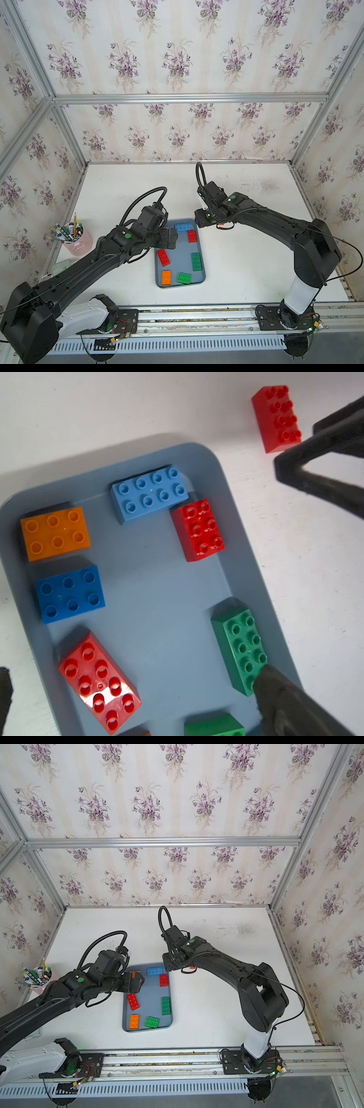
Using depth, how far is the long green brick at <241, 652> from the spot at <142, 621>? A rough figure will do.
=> Estimated: 9 cm.
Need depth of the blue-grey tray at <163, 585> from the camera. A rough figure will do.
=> I'd say 24 cm.
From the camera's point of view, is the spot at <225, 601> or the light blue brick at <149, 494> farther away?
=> Probably the spot at <225, 601>.
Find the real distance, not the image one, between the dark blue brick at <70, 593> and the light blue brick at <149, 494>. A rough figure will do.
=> About 10 cm.
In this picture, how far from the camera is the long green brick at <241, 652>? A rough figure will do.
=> The depth is 24 cm.
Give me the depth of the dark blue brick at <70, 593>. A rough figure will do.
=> Somewhere near 18 cm.
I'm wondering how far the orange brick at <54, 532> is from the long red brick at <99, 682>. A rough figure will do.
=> It's about 11 cm.
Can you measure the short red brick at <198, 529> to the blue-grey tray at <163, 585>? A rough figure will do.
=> Around 6 cm, point to point.
